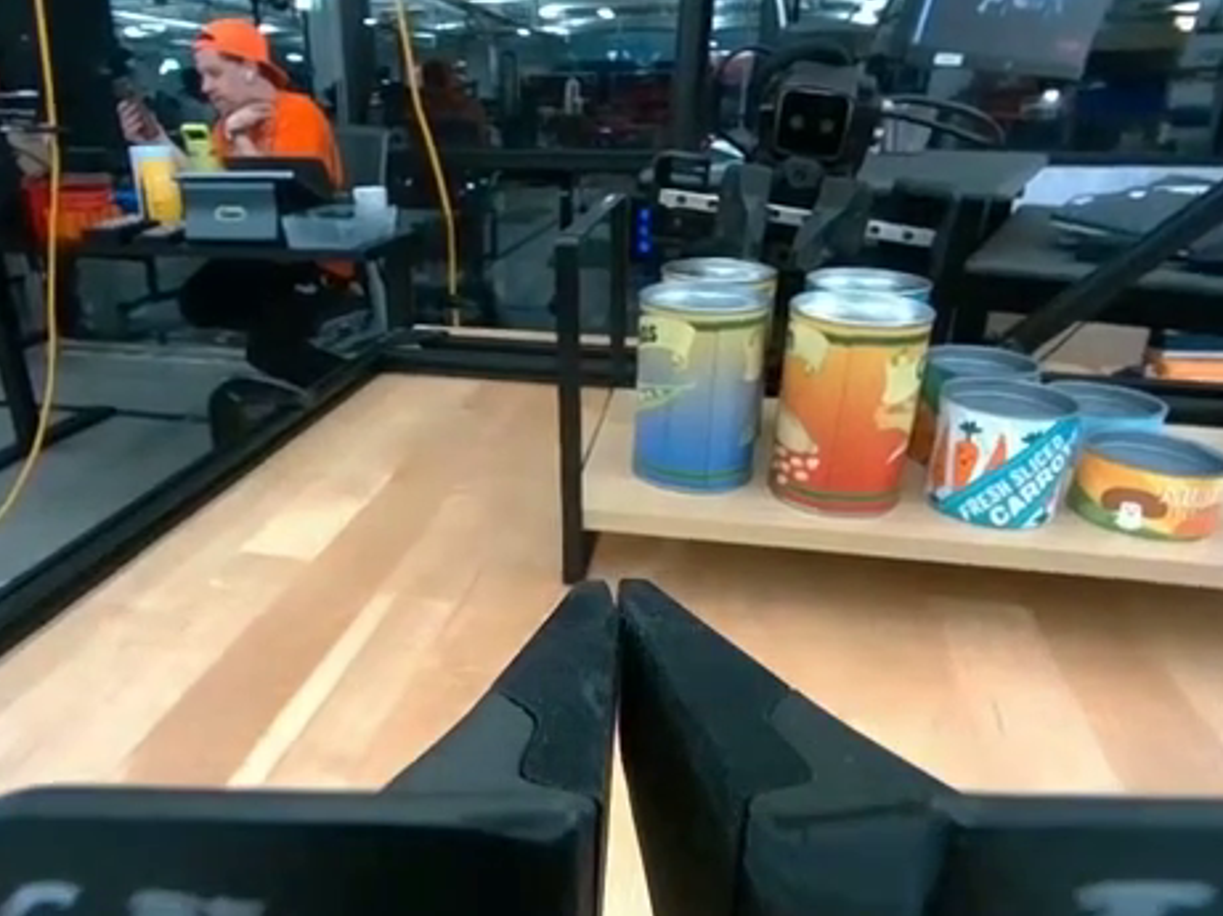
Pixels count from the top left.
- Can you tell whether the blue patterned can at (699, 322) is broader than 10 centimetres? True or false?
- false
- What would the salmon can at (858, 335) measure tip to tip? Answer in a sentence.
- The longest visible dimension of the salmon can at (858, 335) is 11.0 centimetres.
- How wide does the salmon can at (858, 335) measure? Tell me briefly.
- The width of the salmon can at (858, 335) is 6.5 centimetres.
- Let me check the distance from the blue patterned can at (699, 322) to the salmon can at (858, 335). Answer in a sentence.
- From the blue patterned can at (699, 322) to the salmon can at (858, 335) it is 7.4 centimetres.
- Sanity check: how long is the blue patterned can at (699, 322) really? Answer in a sentence.
- In the real world, the longest dimension of the blue patterned can at (699, 322) is about 10.5 centimetres.
- How far from the camera would you say the salmon can at (858, 335) is? Answer in a sentence.
- The camera's distance to the salmon can at (858, 335) comes out to 40.4 centimetres.
